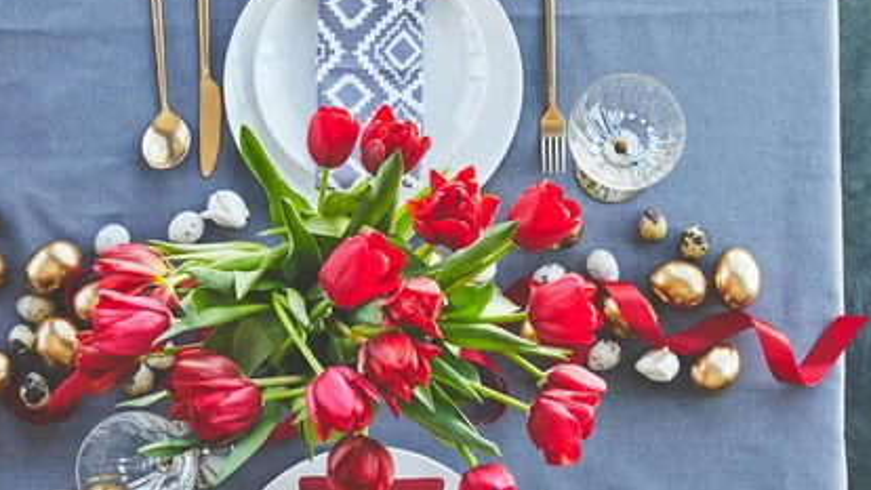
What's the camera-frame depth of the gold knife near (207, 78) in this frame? Depth: 1.68 m.
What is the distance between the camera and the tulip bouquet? It's 1.32 m away.
